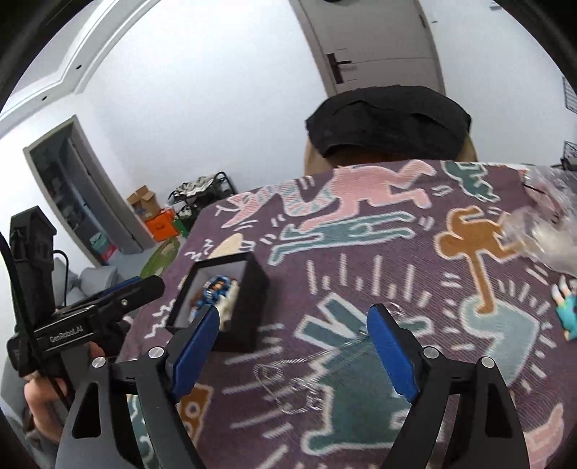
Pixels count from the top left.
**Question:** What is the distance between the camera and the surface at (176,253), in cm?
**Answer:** 206.2 cm

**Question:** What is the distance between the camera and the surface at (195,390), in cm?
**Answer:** 21.5 cm

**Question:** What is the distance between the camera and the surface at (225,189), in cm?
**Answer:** 186.7 cm

